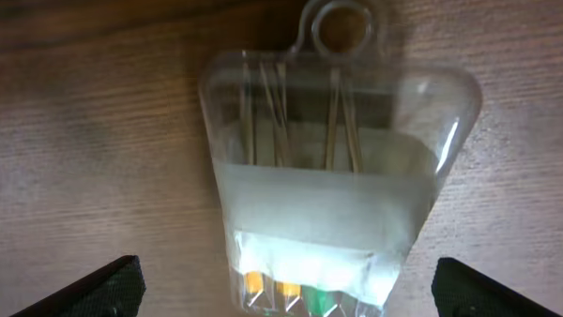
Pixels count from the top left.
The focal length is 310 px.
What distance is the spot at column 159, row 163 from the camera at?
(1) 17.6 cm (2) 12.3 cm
(2) 12.3 cm
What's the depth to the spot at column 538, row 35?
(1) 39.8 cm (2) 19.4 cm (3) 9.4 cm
(3) 9.4 cm
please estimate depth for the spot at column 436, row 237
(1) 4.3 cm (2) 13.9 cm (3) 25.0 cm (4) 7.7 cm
(2) 13.9 cm
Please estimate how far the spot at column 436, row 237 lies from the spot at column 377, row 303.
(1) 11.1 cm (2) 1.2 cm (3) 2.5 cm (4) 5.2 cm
(4) 5.2 cm
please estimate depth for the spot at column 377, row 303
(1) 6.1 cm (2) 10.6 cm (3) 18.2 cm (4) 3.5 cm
(2) 10.6 cm
